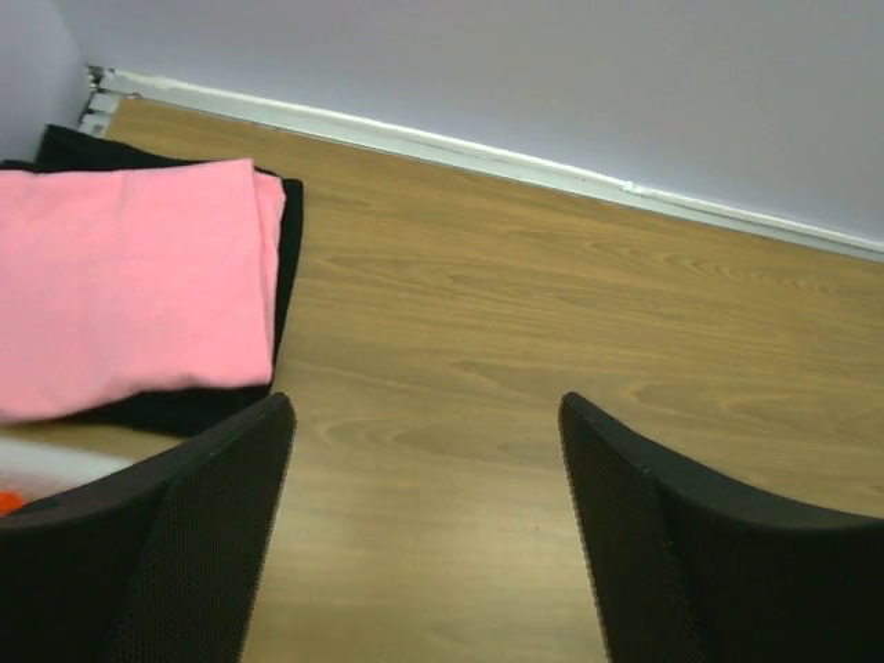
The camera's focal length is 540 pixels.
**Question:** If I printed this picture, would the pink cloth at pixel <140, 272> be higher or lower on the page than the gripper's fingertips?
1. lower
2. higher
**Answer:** 2

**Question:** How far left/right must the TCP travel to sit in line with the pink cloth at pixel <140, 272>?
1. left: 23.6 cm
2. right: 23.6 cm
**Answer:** 1

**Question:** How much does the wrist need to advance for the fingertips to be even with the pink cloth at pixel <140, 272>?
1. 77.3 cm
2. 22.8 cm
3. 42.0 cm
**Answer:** 2

